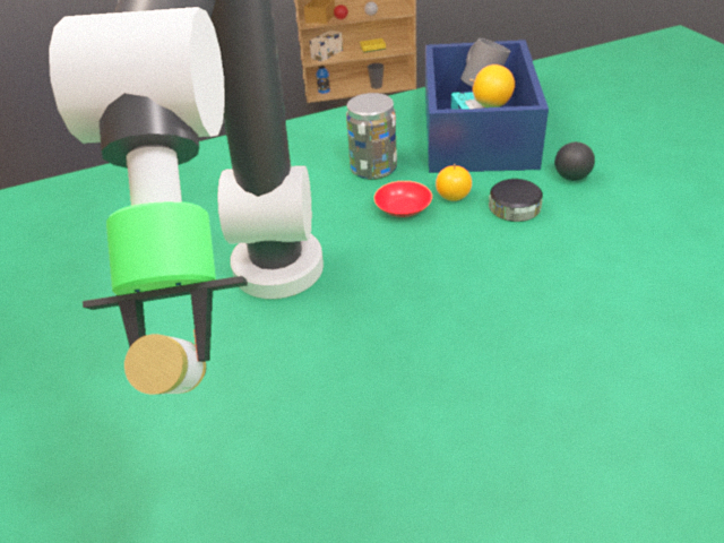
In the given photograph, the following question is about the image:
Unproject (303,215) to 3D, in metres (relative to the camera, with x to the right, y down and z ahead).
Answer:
(-0.081, -0.078, 0.939)

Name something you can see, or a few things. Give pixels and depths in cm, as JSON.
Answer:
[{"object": "jar", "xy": [371, 136], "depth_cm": 117.9}, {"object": "ball", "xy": [575, 161], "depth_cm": 115.5}, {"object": "bowl", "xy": [403, 198], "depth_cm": 118.4}, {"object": "can", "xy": [515, 199], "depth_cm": 110.7}]

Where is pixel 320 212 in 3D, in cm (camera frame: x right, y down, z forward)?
(-7.2, -10.3, 117.5)

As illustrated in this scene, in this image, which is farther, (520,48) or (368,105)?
(520,48)

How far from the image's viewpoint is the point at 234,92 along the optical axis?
2.795ft

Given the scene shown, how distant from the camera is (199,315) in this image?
1.769 ft

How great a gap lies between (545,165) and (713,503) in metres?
0.678

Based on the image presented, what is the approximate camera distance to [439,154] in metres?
1.222

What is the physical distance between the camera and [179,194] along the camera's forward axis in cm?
56.6

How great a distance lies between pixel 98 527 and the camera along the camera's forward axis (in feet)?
2.416

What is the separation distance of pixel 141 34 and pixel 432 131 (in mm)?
724

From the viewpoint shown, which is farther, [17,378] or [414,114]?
[414,114]

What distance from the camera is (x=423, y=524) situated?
0.723 m

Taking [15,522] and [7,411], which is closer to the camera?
[15,522]

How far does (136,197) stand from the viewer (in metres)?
0.550

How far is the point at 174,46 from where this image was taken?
53.2cm

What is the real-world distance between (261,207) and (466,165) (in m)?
0.461

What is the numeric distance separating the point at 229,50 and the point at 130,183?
1.094ft
